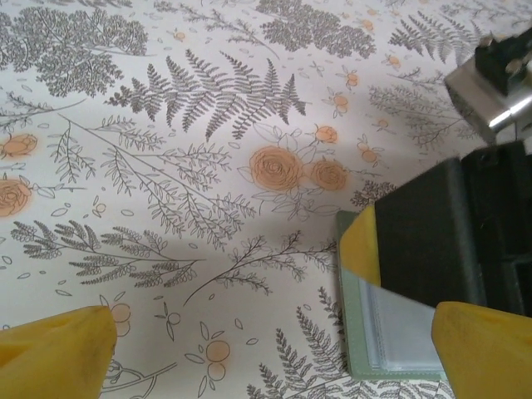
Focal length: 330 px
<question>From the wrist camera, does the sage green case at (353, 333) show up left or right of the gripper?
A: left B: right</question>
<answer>B</answer>
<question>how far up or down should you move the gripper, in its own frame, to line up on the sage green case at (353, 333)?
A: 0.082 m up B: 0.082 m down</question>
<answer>B</answer>
